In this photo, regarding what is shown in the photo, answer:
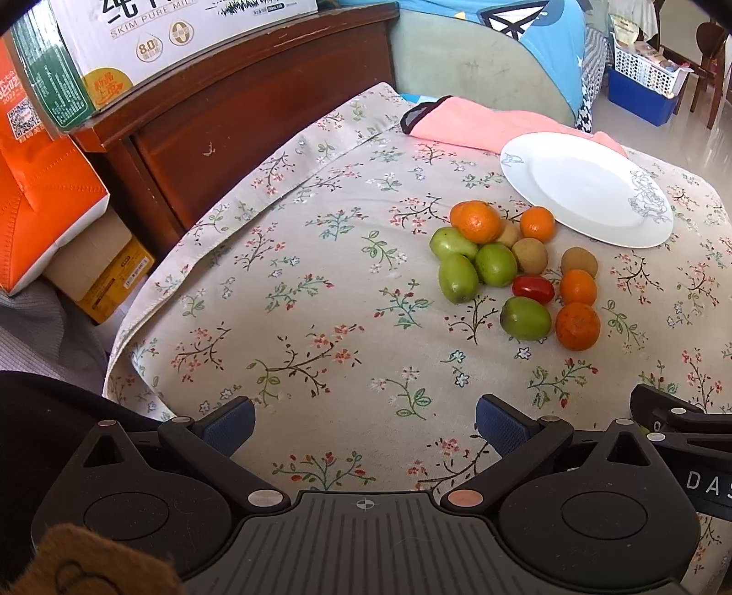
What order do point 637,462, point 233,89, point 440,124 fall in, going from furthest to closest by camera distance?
point 440,124 → point 233,89 → point 637,462

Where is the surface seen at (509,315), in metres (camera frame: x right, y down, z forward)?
(0.090, -0.001, 0.203)

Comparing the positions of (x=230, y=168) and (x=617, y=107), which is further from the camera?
(x=617, y=107)

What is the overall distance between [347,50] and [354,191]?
25.3cm

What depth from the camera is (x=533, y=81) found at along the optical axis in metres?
0.38

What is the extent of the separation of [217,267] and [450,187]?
0.24 m

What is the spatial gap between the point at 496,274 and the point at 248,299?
0.19 metres

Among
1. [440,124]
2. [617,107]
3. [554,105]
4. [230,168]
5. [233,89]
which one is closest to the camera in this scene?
[233,89]

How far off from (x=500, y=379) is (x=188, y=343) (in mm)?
234

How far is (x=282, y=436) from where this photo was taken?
0.20m

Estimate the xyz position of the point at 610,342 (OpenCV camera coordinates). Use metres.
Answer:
(0.173, 0.018, 0.198)

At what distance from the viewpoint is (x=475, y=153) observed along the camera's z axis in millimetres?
352

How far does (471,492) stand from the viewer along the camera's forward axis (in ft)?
0.20

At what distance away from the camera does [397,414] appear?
19.8 cm

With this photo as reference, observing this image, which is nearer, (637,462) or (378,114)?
(637,462)

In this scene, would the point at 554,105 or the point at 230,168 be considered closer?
the point at 230,168

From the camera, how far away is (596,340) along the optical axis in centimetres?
19.0

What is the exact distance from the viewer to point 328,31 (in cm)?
31.4

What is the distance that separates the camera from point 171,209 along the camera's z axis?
30.4 centimetres

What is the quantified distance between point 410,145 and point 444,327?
0.26 meters

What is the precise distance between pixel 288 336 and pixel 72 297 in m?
0.33

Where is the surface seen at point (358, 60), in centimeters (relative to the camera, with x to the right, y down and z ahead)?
(-1.2, -38.1, 40.4)

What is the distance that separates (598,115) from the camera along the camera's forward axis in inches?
43.06
